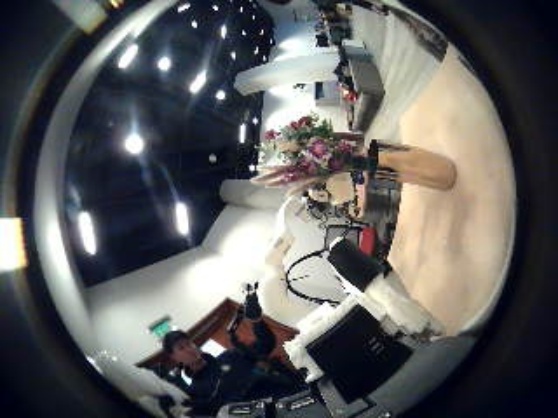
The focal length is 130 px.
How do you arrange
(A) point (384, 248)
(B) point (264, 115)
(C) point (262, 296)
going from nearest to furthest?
(C) point (262, 296)
(A) point (384, 248)
(B) point (264, 115)

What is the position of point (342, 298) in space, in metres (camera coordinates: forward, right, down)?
(1.587, 1.008, 1.403)

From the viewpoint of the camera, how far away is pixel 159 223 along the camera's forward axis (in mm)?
2017

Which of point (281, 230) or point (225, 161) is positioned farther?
point (225, 161)

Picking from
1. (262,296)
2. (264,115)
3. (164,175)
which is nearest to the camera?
(262,296)

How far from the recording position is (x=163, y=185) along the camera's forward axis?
6.549ft

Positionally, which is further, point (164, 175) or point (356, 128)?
point (356, 128)

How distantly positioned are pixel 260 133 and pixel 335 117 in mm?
2455

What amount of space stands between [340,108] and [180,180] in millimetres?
4596

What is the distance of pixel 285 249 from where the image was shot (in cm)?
51.7

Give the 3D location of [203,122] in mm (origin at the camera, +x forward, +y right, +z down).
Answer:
(2481, -1667, -1911)

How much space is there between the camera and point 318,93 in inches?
113.33

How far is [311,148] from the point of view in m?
0.31

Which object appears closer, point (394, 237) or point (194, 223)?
point (394, 237)

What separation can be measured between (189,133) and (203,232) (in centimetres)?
238.6

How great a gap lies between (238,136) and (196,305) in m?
4.16

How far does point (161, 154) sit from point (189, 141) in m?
0.69

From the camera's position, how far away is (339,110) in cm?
310.6

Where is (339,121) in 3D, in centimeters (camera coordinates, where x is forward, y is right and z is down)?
(318.2, 184.2, -245.7)

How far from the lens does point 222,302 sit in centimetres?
155.9

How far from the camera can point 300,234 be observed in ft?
8.19

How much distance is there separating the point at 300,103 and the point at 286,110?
0.50 m

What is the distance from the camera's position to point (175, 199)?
229.4 cm
